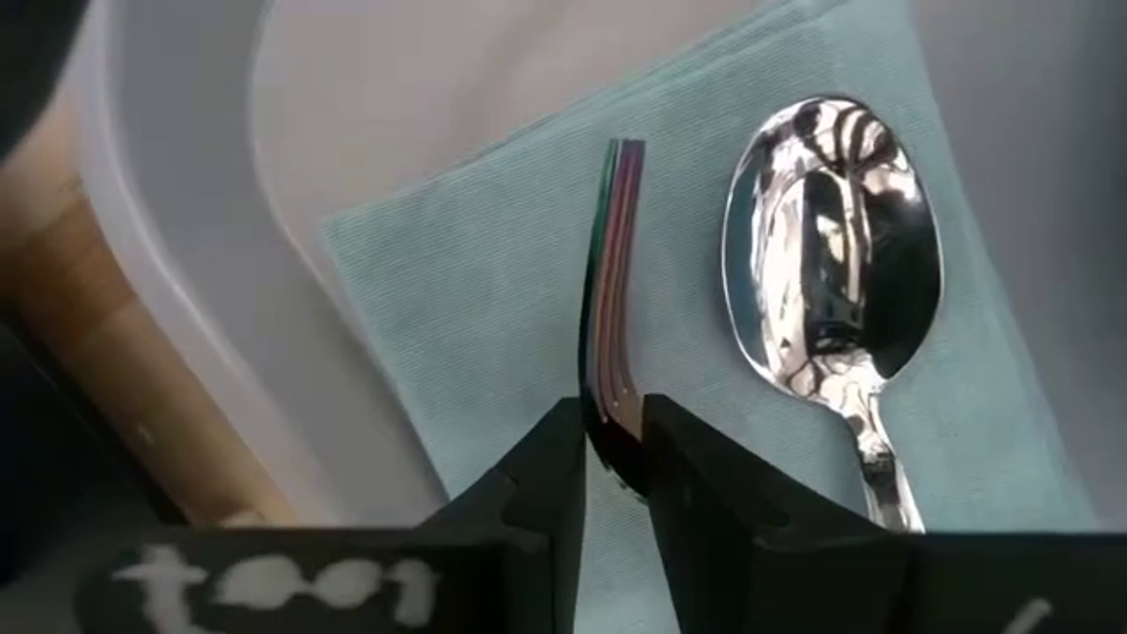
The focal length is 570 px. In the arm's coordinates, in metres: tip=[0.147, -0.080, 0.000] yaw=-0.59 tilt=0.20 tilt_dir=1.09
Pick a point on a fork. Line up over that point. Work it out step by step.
Fork: at (611, 404)
Going straight down, the gripper lands at: (620, 421)
Gap right in the picture ≈ -0.001 m
Gap up in the picture ≈ 0.005 m
Picture right, in the arm's axes = (cos(yaw), sin(yaw)) = (cos(-0.59), sin(-0.59)) = (0.831, -0.556)
Picture up, in the arm's axes = (-sin(yaw), cos(yaw)) = (0.556, 0.831)
Move = gap right × picture right + gap up × picture up = -0.001 × (0.831, -0.556) + 0.005 × (0.556, 0.831) = (0.002, 0.005) m
Target = tip + move = (0.147, -0.080) + (0.002, 0.005) = (0.149, -0.075) m
Distance to move = √(0.002² + 0.005²) = 0.005 m
Lined up to begin with (within 0.02 m)? 0.005 < 0.02, so yes
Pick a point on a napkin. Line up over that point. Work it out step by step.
Napkin: at (513, 317)
Going straight down, the gripper lands at: (620, 421)
Gap right in the picture ≈ -0.021 m
Gap up in the picture ≈ 0.019 m
Picture right, in the arm's axes = (cos(yaw), sin(yaw)) = (cos(-0.59), sin(-0.59)) = (0.831, -0.556)
Picture up, in the arm's axes = (-sin(yaw), cos(yaw)) = (0.556, 0.831)
Move = gap right × picture right + gap up × picture up = -0.021 × (0.831, -0.556) + 0.019 × (0.556, 0.831) = (-0.007, 0.027) m
Target = tip + move = (0.147, -0.080) + (-0.007, 0.027) = (0.140, -0.053) m
Distance to move = √((-0.007)² + 0.027²) = 0.028 m
Lined up to begin with (within 0.02 m)? 0.028 ≥ 0.02, so no
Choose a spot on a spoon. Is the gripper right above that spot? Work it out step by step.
Spoon: at (832, 249)
Going straight down, the gripper lands at: (620, 421)
Gap right in the picture ≈ 0.038 m
Gap up in the picture ≈ 0.033 m
Picture right, in the arm's axes = (cos(yaw), sin(yaw)) = (cos(-0.59), sin(-0.59)) = (0.831, -0.556)
Picture up, in the arm's axes = (-sin(yaw), cos(yaw)) = (0.556, 0.831)
Move = gap right × picture right + gap up × picture up = 0.038 × (0.831, -0.556) + 0.033 × (0.556, 0.831) = (0.050, 0.006) m
Target = tip + move = (0.147, -0.080) + (0.050, 0.006) = (0.197, -0.074) m
Distance to move = √(0.050² + 0.006²) = 0.050 m
Lined up (within 0.02 m)? 0.050 ≥ 0.02, so no
